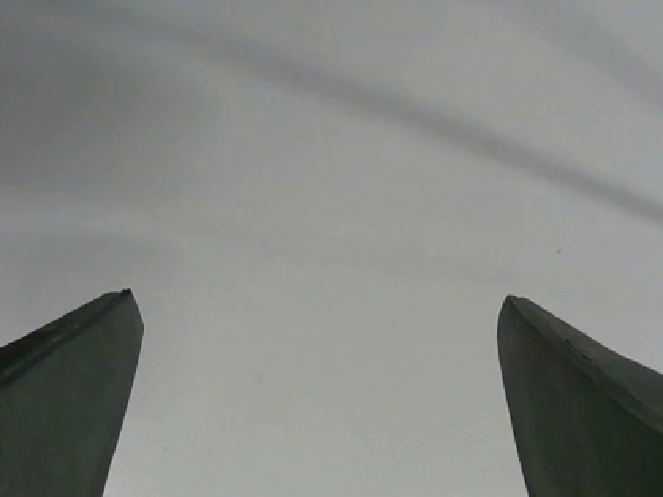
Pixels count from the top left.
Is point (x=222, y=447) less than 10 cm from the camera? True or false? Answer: False.
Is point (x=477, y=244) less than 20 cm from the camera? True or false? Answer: False.
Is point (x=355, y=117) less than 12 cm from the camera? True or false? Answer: False.
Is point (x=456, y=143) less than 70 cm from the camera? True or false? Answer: True.
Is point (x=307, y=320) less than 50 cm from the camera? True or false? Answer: True.
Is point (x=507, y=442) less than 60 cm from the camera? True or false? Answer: True.
